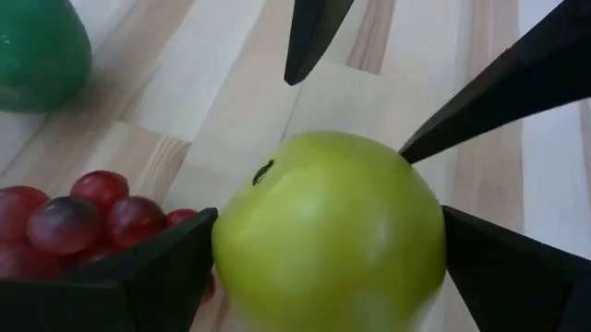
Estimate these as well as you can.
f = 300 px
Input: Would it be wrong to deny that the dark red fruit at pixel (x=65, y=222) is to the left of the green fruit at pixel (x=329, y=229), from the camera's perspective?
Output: Yes.
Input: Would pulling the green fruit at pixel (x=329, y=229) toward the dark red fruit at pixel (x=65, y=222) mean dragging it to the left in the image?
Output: Yes.
